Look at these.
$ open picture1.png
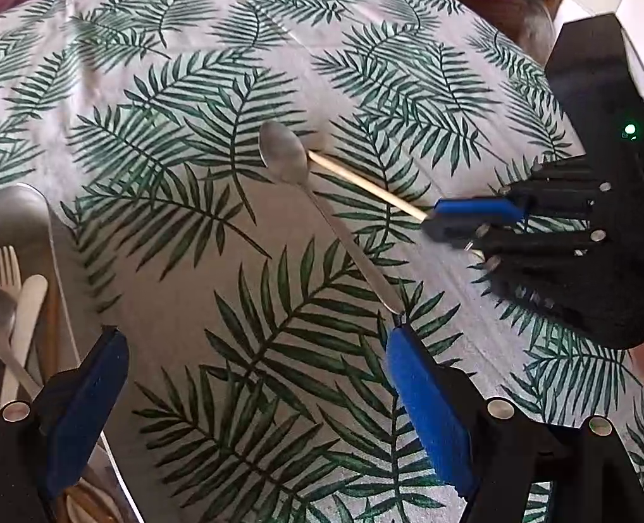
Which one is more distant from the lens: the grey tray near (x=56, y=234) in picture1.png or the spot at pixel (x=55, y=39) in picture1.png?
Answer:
The spot at pixel (x=55, y=39) in picture1.png
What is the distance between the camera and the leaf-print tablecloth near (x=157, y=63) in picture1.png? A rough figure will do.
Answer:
28 centimeters
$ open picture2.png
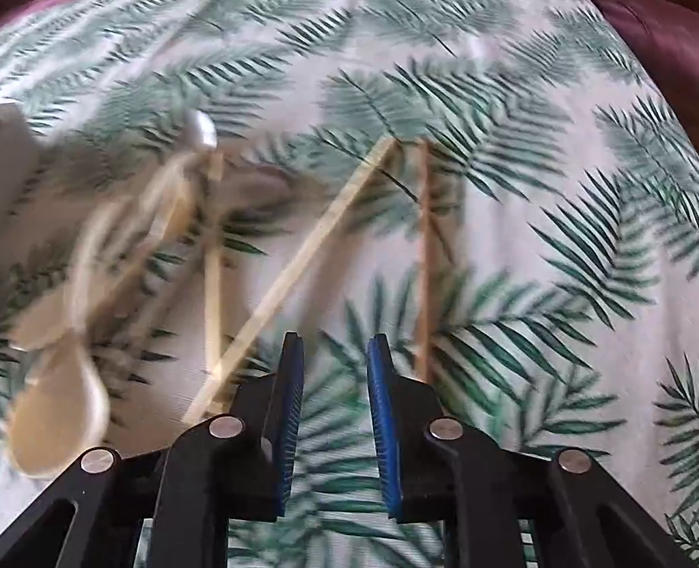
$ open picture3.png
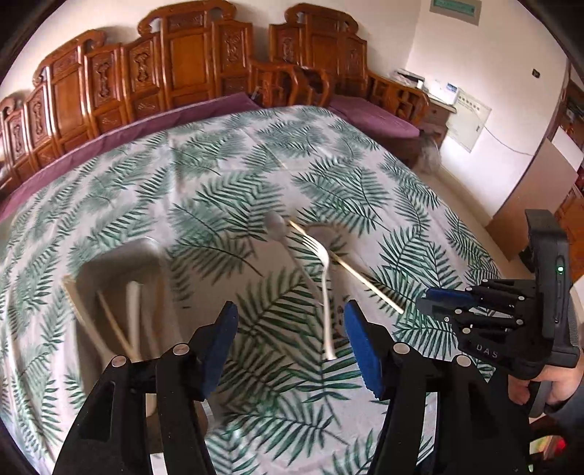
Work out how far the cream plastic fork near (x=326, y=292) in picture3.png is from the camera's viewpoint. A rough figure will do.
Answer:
24 centimeters
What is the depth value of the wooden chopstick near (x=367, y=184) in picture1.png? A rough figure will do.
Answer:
24 centimeters
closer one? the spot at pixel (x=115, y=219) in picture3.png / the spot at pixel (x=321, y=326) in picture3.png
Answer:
The spot at pixel (x=321, y=326) in picture3.png
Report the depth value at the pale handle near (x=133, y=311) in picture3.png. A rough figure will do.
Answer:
19 centimeters
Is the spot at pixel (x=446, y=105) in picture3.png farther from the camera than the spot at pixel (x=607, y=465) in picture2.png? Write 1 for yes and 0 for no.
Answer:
1
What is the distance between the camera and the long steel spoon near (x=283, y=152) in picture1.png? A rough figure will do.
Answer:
24 centimeters
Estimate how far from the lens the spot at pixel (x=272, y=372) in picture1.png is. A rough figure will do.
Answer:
19 centimeters
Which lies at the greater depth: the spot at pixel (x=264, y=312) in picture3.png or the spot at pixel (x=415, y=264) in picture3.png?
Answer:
The spot at pixel (x=415, y=264) in picture3.png
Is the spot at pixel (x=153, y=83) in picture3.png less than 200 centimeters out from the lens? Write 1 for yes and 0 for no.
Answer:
1
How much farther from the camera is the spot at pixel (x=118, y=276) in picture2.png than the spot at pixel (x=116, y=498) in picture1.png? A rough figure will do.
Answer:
6 centimeters
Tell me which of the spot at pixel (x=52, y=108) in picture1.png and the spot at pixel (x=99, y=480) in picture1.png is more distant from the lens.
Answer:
The spot at pixel (x=52, y=108) in picture1.png
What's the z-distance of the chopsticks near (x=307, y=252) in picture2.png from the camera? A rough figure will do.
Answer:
21 centimeters
